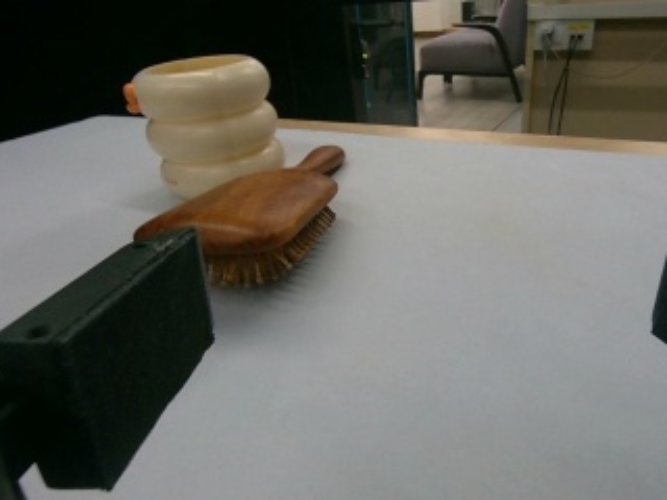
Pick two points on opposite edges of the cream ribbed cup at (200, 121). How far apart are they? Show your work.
Physical size ≈ 9.7 cm
Opposite edges: (148, 140), (266, 99)
Apparent size = √((266 − 148)² + (140 − 99)²) = 125 px
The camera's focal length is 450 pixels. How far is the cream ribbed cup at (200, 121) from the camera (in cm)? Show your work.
Distance from the camera = focal length × physical size ÷ apparent size = 450 × 9.7 ÷ 125 = 34.9 cm
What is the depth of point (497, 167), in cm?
38.5
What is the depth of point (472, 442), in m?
0.16
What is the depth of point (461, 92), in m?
3.81
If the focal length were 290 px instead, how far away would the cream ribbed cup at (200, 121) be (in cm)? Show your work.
Distance from the camera = focal length × physical size ÷ apparent size = 290 × 9.7 ÷ 125 = 22.5 cm
